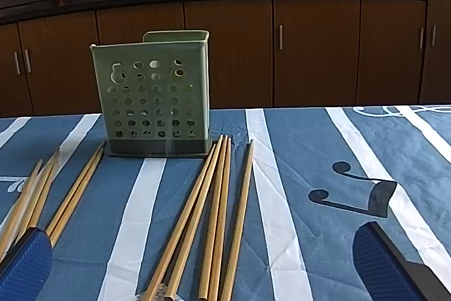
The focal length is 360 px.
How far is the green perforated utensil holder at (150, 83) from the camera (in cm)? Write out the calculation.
Physical size ≈ 12.8 cm
Opposite edges: (99, 95), (208, 92)
Size in pixels = sqrt((208 - 99)^2 + (95 - 92)^2) = 109 px
Distance from the camera = focal length * physical size / size in pixels = 360 * 12.8 / 109 = 42.3 cm
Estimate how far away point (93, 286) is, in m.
0.253
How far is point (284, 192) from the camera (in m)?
0.360
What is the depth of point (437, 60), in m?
1.546
